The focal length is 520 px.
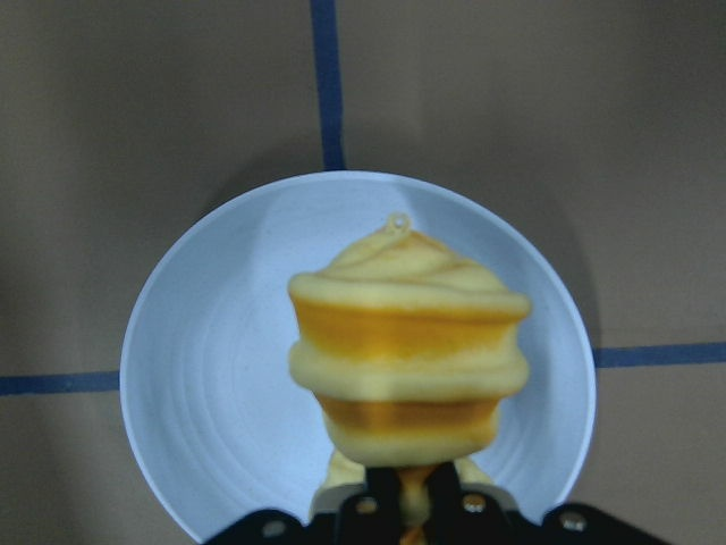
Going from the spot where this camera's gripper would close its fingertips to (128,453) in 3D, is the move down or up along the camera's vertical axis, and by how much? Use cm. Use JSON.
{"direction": "down", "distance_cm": 3.3}

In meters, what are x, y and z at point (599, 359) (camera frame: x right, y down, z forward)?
(0.106, 0.042, 0.242)

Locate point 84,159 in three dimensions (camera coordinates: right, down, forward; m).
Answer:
(-0.124, -0.048, 0.228)

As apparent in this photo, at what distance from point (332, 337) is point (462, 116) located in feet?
0.445

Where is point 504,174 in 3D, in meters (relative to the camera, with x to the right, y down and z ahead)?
(0.057, -0.040, 0.222)

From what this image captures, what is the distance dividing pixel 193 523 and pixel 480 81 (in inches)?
9.18

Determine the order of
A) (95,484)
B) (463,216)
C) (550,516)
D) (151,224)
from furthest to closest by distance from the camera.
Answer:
(95,484) > (151,224) > (463,216) > (550,516)

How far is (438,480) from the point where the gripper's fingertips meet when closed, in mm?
34

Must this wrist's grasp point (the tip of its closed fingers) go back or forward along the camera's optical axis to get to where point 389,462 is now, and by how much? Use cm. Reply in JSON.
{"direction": "back", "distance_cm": 4.3}

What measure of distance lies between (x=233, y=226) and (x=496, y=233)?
10.6cm

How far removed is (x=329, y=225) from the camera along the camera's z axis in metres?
0.225

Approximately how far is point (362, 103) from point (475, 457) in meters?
0.174

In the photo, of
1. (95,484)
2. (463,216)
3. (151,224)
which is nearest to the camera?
(463,216)

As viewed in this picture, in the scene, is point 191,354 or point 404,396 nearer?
point 404,396

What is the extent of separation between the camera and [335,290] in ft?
0.386

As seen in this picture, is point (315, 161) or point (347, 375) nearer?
point (347, 375)

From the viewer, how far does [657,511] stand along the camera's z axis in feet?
0.854

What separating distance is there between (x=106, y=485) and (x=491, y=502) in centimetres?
23.3

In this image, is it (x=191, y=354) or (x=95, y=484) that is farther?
(x=95, y=484)

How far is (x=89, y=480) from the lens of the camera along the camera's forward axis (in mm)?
269

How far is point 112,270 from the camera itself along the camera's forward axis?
241 mm

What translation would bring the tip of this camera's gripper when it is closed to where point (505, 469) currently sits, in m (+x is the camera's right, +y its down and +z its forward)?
(0.054, 0.036, 0.090)

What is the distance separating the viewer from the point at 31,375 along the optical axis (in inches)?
10.06

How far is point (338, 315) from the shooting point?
11.6cm

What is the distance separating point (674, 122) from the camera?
0.214 m

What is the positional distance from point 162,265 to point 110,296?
0.055 meters

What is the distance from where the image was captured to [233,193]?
23.0 centimetres
